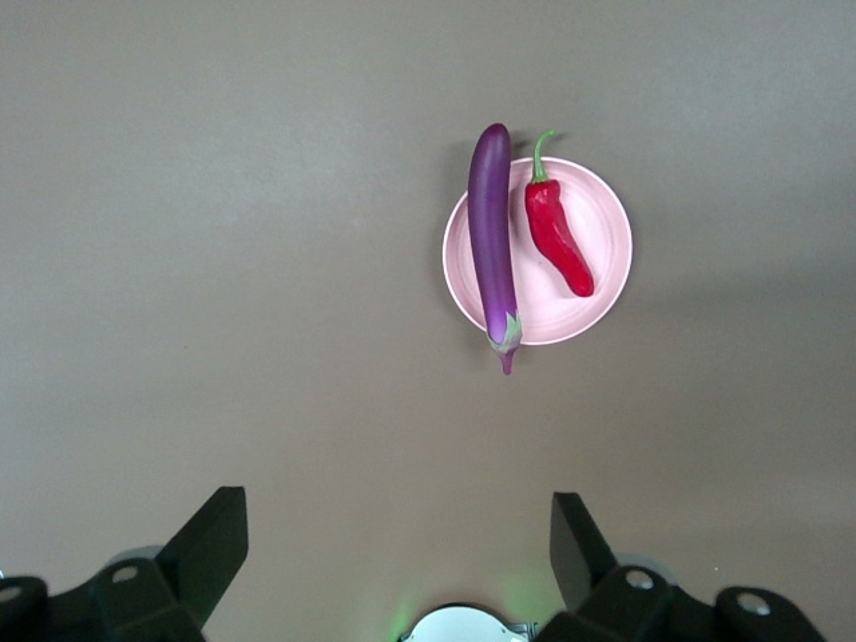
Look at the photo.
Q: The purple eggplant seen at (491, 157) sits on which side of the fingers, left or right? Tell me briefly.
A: Hmm, right.
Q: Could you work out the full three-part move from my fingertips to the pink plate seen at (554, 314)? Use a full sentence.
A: Move the gripper 14.7 centimeters right, 3.9 centimeters up and 42.3 centimeters forward.
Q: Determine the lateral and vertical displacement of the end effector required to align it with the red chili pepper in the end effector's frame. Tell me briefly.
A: The offset is 12.4 centimeters right and 14.5 centimeters up.
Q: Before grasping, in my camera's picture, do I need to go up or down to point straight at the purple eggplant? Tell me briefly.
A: Up, in its own frame.
